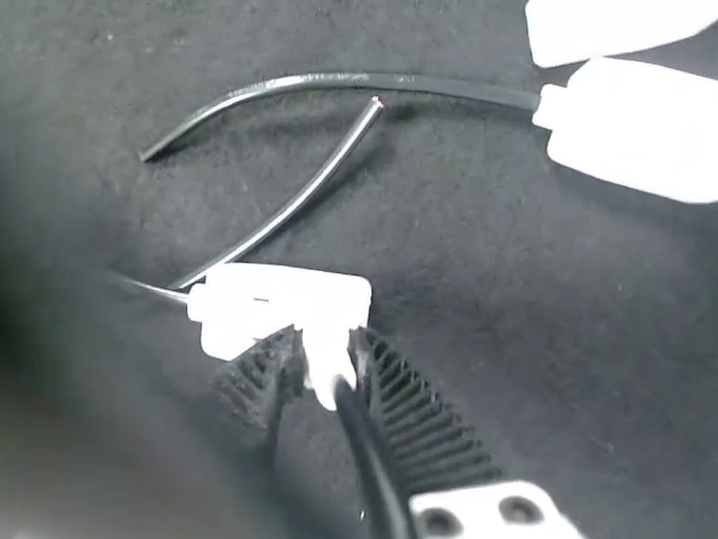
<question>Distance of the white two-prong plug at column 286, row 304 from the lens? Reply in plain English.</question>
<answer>The range from the camera to the white two-prong plug at column 286, row 304 is 5.7 in.</answer>
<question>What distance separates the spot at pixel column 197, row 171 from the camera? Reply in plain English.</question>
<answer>The range from the camera to the spot at pixel column 197, row 171 is 6.6 in.</answer>
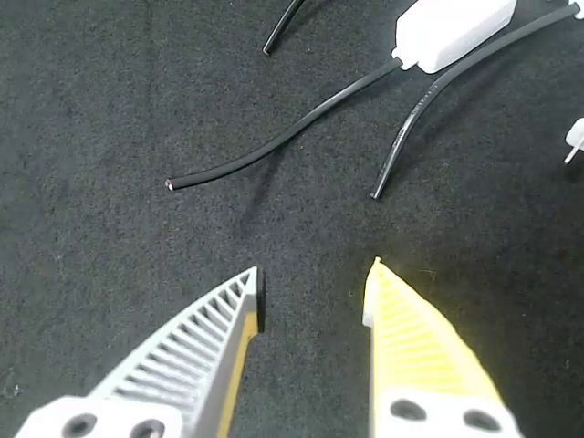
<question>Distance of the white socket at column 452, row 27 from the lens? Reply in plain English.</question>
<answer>The range from the camera to the white socket at column 452, row 27 is 7.1 in.</answer>
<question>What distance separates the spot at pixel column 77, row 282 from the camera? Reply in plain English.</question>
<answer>The range from the camera to the spot at pixel column 77, row 282 is 7.8 in.</answer>
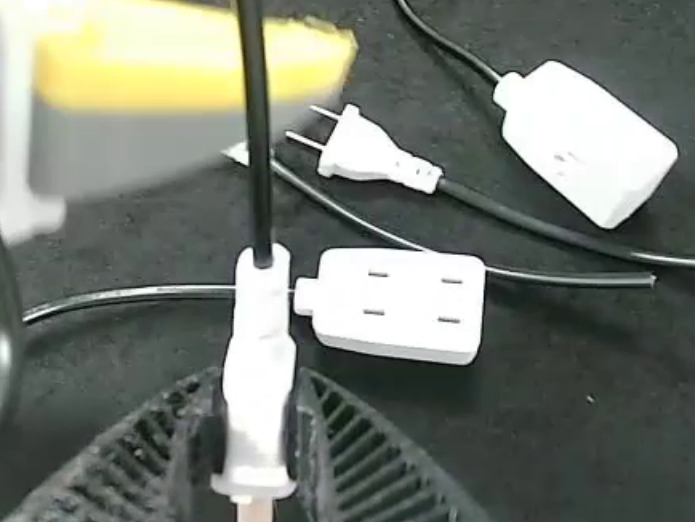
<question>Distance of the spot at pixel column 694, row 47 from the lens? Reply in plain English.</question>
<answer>The range from the camera to the spot at pixel column 694, row 47 is 10.1 in.</answer>
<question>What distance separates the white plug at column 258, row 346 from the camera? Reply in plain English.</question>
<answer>The range from the camera to the white plug at column 258, row 346 is 5.0 in.</answer>
